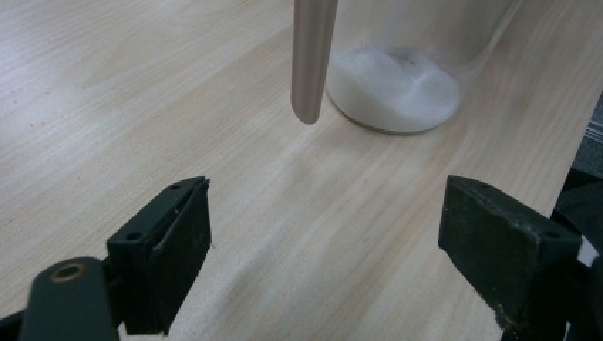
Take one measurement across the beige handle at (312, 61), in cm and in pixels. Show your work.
Real size ≈ 1.4 cm
Endpoints: (293, 60), (327, 62)
Apparent size = sqrt((327 - 293)^2 + (62 - 60)^2) = 34 px
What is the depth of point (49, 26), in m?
0.22
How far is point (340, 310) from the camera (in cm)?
11.9
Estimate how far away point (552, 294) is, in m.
0.06
